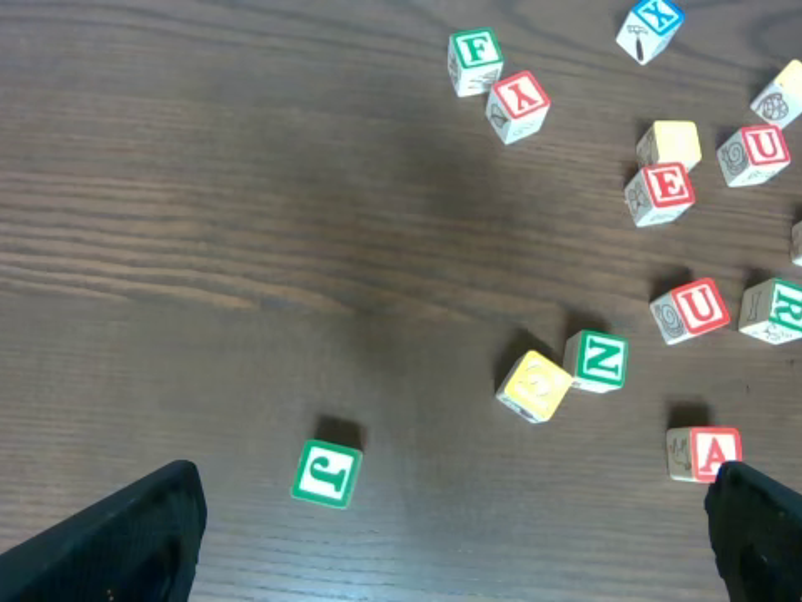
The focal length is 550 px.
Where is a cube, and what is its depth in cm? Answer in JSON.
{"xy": [326, 475], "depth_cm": 28.5}
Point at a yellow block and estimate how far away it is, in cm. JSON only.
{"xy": [538, 382], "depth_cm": 30.8}
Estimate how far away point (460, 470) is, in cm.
32.1
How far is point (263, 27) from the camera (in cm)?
39.1
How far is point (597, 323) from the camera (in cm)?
35.3
